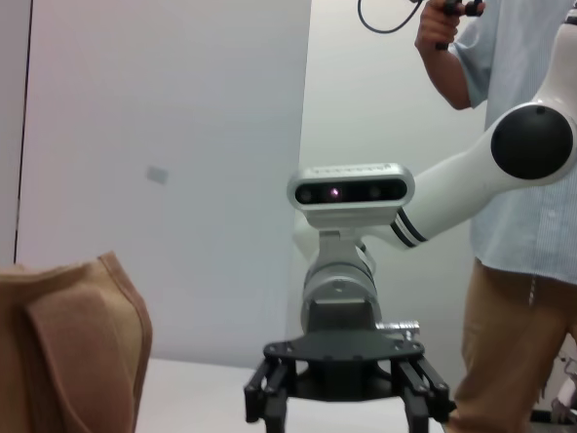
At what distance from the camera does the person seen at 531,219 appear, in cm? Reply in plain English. The person seen at 531,219 has a depth from the camera of 105.8cm.
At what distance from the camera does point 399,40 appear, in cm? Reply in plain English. Point 399,40 has a depth from the camera of 213.9cm.
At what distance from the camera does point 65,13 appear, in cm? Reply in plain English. Point 65,13 has a depth from the camera of 84.4cm.
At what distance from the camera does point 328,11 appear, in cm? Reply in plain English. Point 328,11 has a depth from the camera of 212.9cm.
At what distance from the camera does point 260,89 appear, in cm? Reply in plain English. Point 260,89 has a depth from the camera of 85.2cm.
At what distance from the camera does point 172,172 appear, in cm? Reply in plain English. Point 172,172 has a depth from the camera of 86.4cm.
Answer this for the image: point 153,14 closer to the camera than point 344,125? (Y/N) Y.
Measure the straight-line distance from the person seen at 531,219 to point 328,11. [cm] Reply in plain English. In the real scene, the person seen at 531,219 and point 328,11 are separated by 133.2cm, point to point.
